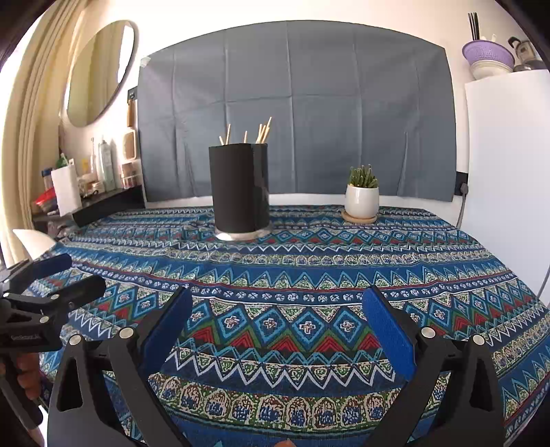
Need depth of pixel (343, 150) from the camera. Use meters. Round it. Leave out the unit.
0.58
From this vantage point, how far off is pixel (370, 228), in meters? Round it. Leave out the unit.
0.39
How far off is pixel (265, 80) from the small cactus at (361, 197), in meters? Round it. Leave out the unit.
0.45
